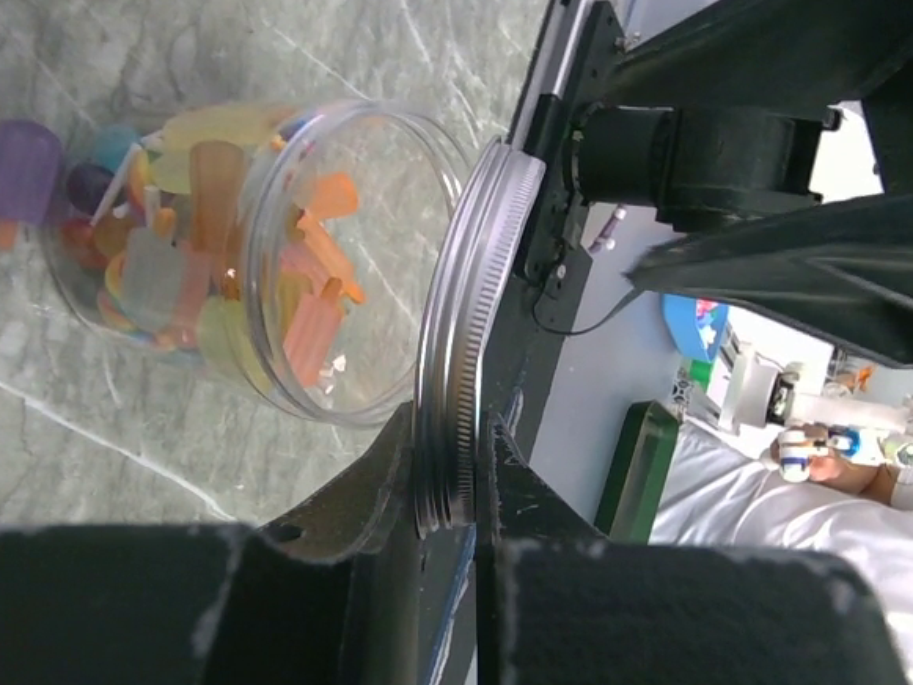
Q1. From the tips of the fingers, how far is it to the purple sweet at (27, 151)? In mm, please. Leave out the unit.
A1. 140

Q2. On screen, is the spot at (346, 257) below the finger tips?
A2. no

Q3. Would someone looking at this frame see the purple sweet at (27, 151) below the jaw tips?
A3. no

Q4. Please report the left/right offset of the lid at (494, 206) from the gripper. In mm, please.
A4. right 8

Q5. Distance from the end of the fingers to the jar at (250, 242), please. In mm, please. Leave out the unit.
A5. 66

